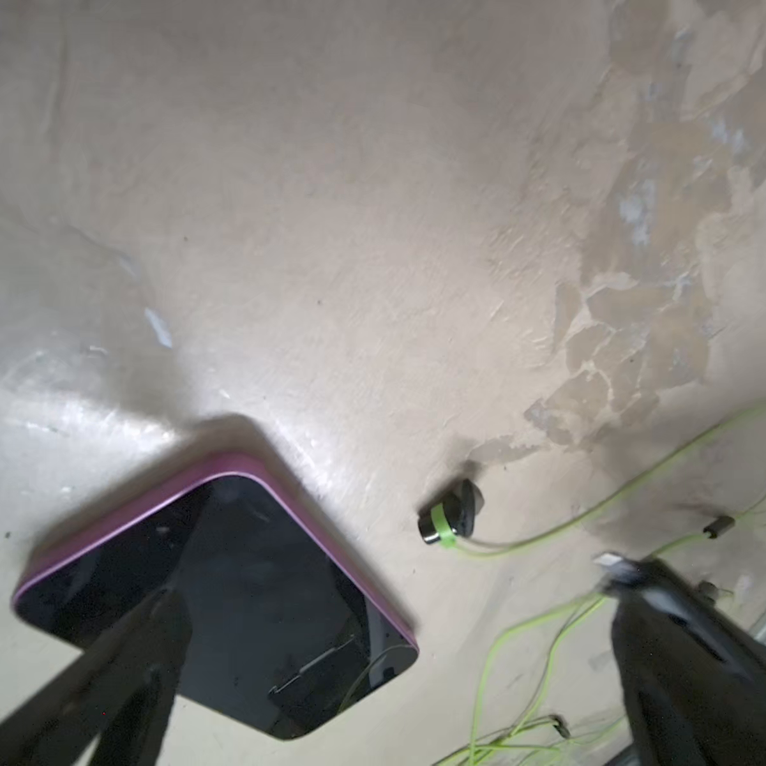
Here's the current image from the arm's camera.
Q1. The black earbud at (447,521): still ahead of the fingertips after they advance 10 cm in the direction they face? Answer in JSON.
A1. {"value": false}

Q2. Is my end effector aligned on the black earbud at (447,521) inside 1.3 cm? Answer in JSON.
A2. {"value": false}

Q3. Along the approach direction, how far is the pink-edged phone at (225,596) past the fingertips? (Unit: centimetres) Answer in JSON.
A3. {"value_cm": 2.9}

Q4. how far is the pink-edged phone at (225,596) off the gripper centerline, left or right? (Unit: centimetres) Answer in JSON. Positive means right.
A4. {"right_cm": -5.8}

